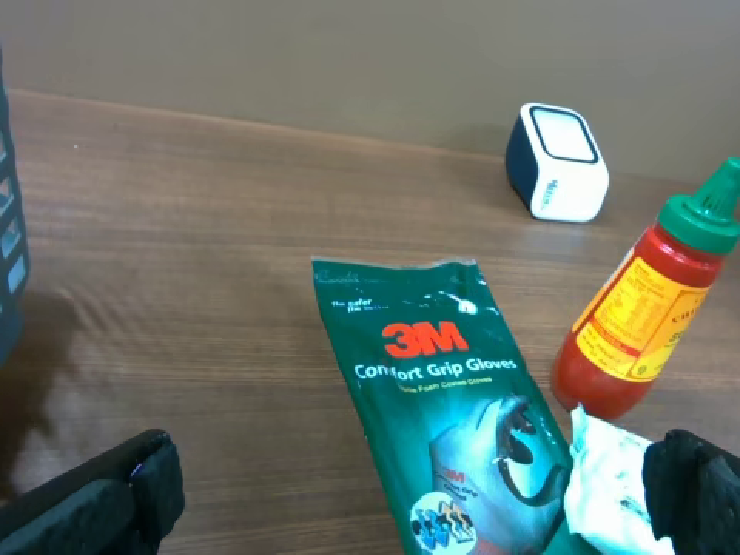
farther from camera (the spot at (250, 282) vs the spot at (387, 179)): spot at (387, 179)
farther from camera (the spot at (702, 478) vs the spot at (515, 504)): spot at (515, 504)
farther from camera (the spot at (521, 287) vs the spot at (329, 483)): spot at (521, 287)
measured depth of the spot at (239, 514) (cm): 24.7
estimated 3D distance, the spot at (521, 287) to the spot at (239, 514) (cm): 29.0
